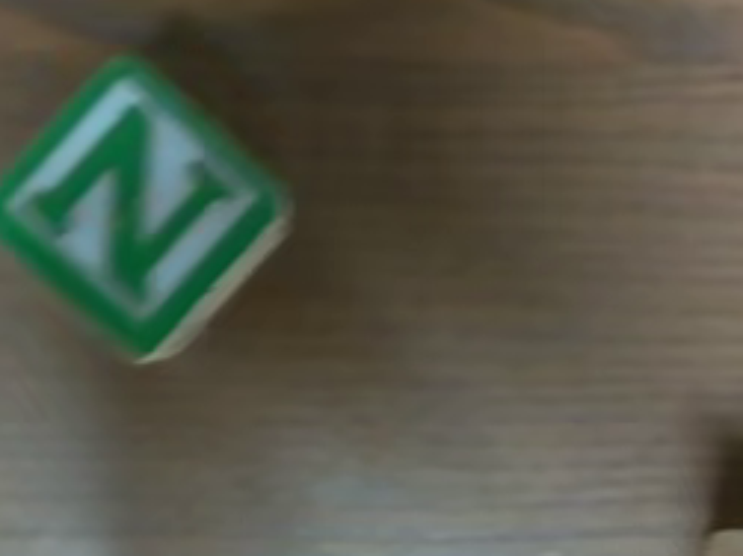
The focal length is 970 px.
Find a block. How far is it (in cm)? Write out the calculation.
Location: (134, 208)
Endpoints: (49, 129), (228, 292)
Apparent size = sqrt((228 - 49)^2 + (292 - 129)^2) = 242 px
Actual size: about 3.0 cm
Distance = focal length * actual size / apparent size = 970 * 3.0 / 242 = 12.0 cm
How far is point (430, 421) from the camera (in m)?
0.160
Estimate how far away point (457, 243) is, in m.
0.159
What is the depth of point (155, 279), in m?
0.124
